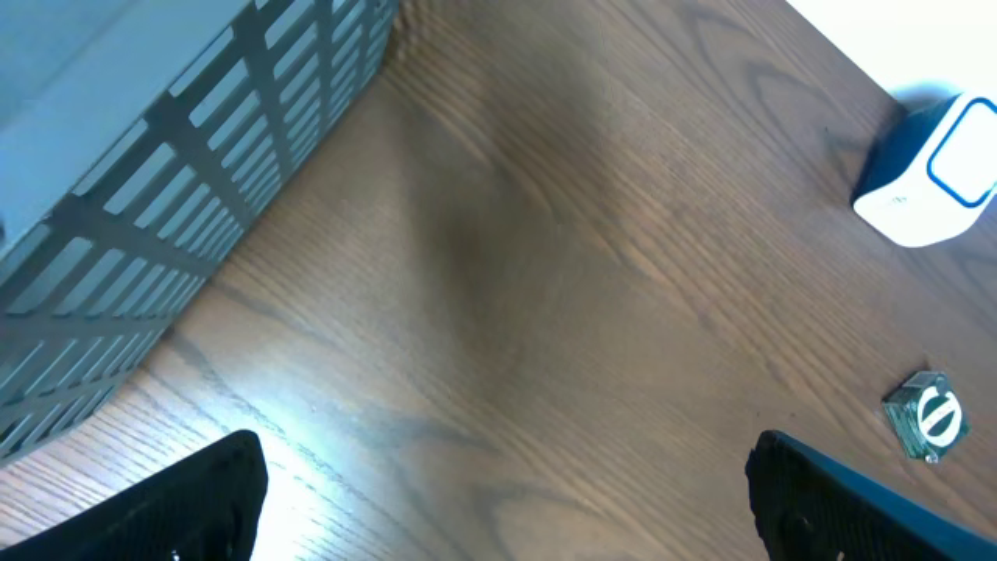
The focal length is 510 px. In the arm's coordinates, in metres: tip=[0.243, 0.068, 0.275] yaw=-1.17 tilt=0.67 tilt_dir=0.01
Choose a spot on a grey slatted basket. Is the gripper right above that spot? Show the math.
Grey slatted basket: pixel (105, 271)
Spot straight below the gripper: (385, 385)
Gap right in the image ~ -0.115 m
Gap up in the image ~ 0.049 m
Image right, in the arm's axes = (cos(yaw), sin(yaw)) = (cos(-1.17), sin(-1.17)) = (0.390, -0.921)
Image up, in the arm's axes = (-sin(yaw), cos(yaw)) = (0.921, 0.390)
Move = gap right * image right + gap up * image up = -0.115 * (0.390, -0.921) + 0.049 * (0.921, 0.390) = (0.000, 0.125) m
New position = tip + move = (0.243, 0.068) + (0.000, 0.125) = (0.243, 0.193) m
Distance to move = sqrt(0.000**2 + 0.125**2) = 0.125 m
Lined up (within 0.02 m)? 0.125 >= 0.02, so no
